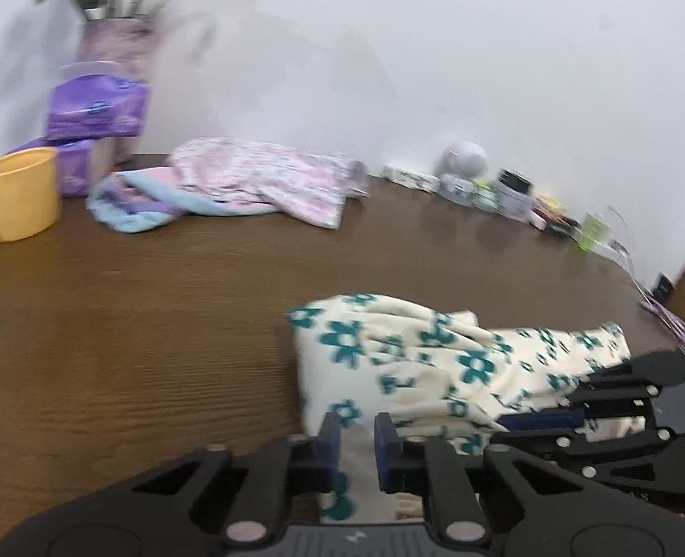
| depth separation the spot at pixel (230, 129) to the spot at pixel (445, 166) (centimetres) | 13 |
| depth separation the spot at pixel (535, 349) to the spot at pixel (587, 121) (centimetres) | 46 |
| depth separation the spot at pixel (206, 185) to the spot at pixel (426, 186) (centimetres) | 31 |
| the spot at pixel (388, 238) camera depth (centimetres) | 47 |
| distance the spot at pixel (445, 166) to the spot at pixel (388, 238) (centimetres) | 38 |
